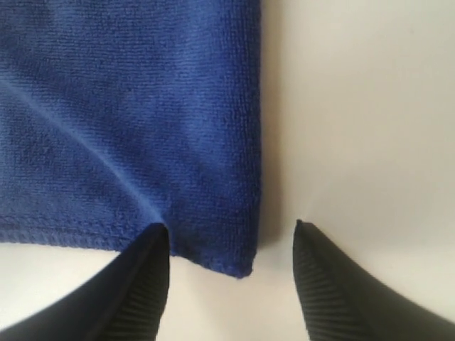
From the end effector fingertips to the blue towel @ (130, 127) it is five centimetres.
